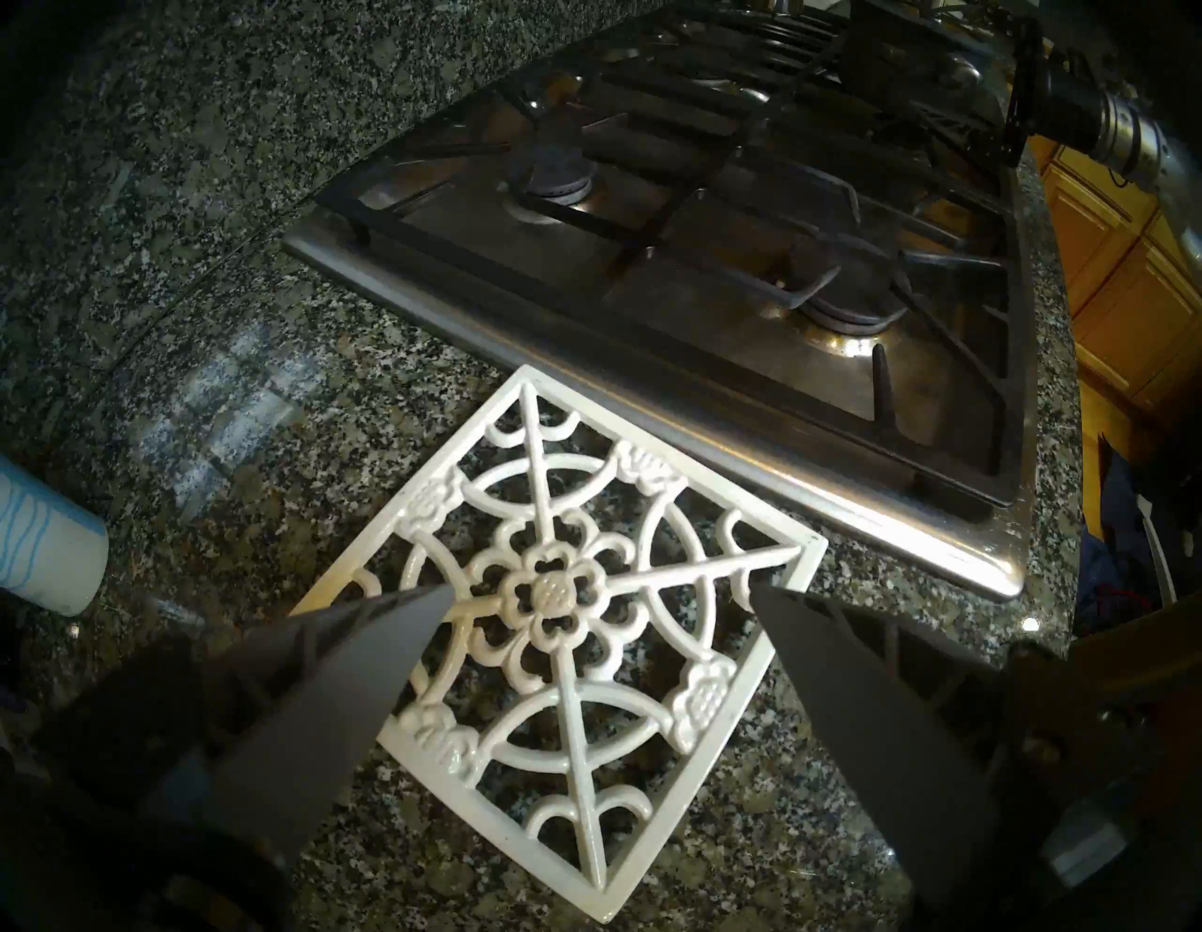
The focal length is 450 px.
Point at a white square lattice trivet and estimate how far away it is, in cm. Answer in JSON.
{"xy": [448, 755], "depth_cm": 15.7}
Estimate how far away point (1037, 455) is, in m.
0.234
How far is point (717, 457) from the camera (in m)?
0.229
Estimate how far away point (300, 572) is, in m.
0.205
